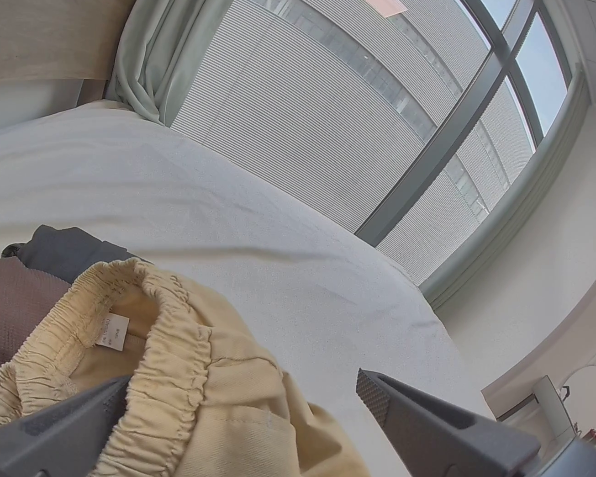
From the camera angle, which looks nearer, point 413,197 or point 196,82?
point 196,82

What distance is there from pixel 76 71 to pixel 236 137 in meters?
0.753

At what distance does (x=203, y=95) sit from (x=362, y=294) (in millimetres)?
1063

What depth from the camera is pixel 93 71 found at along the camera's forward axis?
1.684ft

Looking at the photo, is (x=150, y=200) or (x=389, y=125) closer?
(x=150, y=200)

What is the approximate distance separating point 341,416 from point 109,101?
1.151m

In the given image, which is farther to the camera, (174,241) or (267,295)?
(267,295)

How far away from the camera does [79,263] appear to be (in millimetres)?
158

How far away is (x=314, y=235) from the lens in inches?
34.07

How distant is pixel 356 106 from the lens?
1155 mm

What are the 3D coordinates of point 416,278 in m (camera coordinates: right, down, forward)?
(0.952, 0.295, 1.830)

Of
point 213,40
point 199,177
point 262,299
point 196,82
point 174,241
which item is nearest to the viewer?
point 174,241

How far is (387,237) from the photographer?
1522 mm

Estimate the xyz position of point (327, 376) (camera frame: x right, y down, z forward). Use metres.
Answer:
(0.055, 0.215, 0.345)

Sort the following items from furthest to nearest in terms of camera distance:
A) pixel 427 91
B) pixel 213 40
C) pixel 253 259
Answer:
pixel 427 91, pixel 213 40, pixel 253 259

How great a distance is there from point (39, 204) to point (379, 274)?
113.1 cm

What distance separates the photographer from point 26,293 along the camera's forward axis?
97mm

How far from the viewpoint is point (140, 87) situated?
67.5 centimetres

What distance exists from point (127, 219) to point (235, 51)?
0.992 m

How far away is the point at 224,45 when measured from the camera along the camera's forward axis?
853 mm

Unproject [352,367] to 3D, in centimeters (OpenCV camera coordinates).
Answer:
(10.9, 23.3, 40.4)

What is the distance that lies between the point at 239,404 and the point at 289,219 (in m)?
0.758

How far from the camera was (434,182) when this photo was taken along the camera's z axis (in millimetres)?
1404
